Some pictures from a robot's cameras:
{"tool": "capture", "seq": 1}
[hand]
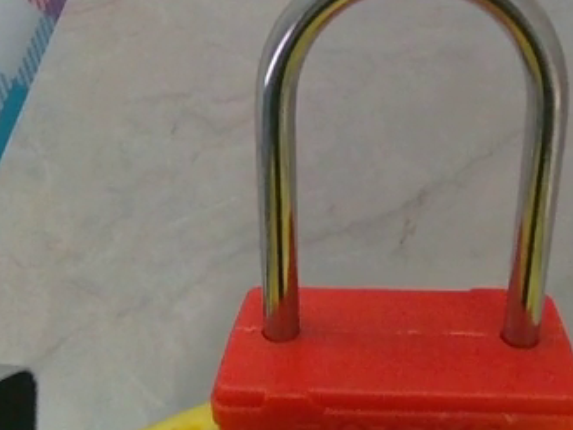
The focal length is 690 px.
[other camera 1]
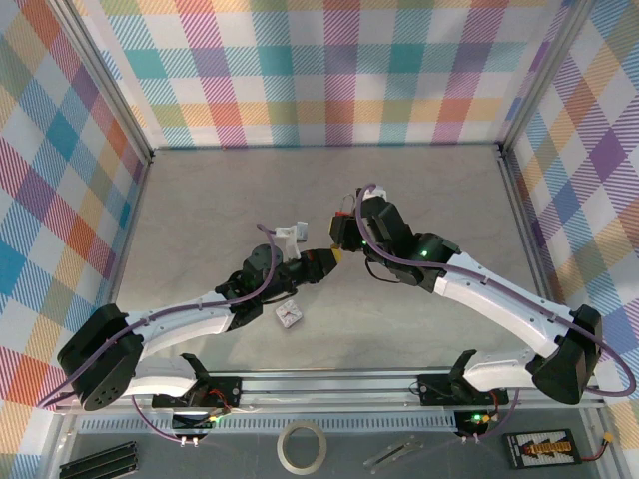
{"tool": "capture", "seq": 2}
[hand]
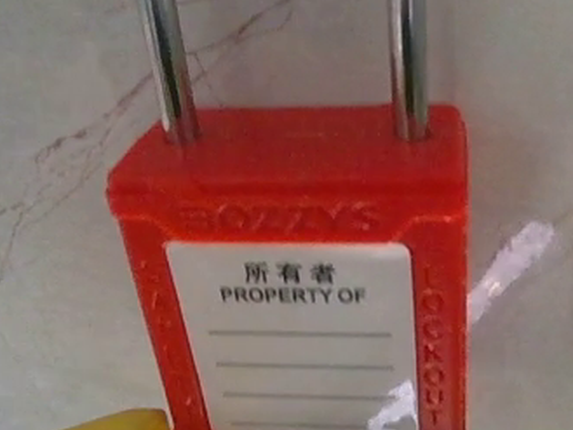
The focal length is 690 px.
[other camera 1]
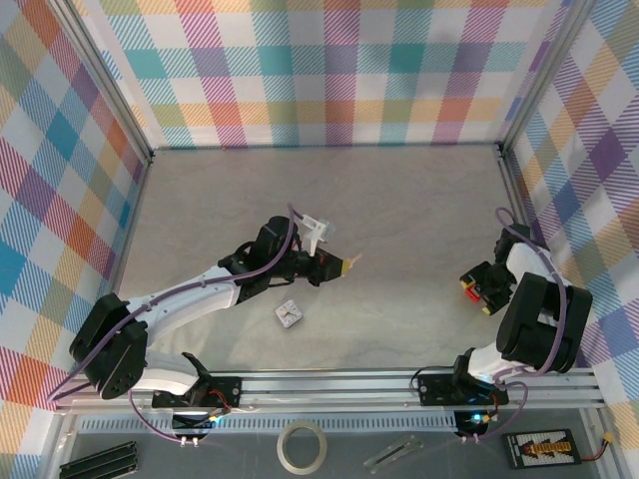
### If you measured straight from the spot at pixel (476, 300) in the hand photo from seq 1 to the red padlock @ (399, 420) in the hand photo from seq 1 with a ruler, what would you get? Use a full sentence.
The distance separating the spot at pixel (476, 300) in the hand photo from seq 1 and the red padlock @ (399, 420) in the hand photo from seq 1 is roughly 2.2 cm.

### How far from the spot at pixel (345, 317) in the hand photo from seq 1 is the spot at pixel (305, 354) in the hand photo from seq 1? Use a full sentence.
The distance separating the spot at pixel (305, 354) in the hand photo from seq 1 and the spot at pixel (345, 317) in the hand photo from seq 1 is roughly 0.8 cm.

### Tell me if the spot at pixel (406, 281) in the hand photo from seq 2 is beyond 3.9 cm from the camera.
yes

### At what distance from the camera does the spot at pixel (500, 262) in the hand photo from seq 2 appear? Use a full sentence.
From where the picture was taken, the spot at pixel (500, 262) in the hand photo from seq 2 is about 9.3 cm away.

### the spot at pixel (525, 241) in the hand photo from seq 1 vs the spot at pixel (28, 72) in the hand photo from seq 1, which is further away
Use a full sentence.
Checking the spot at pixel (525, 241) in the hand photo from seq 1 against the spot at pixel (28, 72) in the hand photo from seq 1, the farther from the camera turns out to be the spot at pixel (28, 72) in the hand photo from seq 1.

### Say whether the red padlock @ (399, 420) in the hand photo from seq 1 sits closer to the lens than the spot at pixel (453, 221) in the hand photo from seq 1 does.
yes

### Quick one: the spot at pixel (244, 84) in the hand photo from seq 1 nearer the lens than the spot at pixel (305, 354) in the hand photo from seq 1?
no

